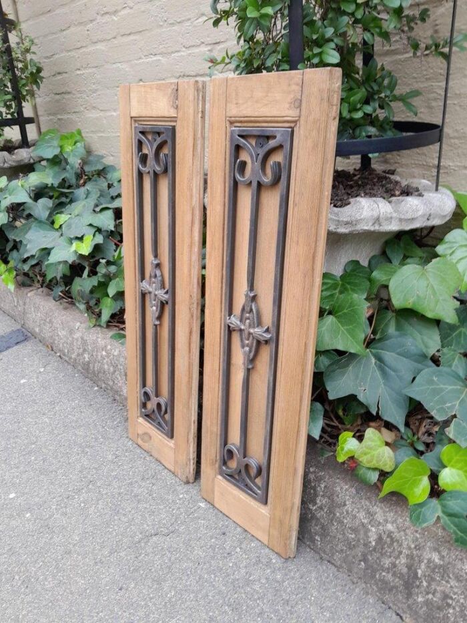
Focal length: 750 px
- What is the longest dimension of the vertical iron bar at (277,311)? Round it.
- Estimated 2 ft.
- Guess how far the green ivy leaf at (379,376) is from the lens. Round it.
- The green ivy leaf at (379,376) sits about 4 ft away.
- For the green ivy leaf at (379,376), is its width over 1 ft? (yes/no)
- no
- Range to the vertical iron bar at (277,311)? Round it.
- It's roughly 4 ft from the lens.
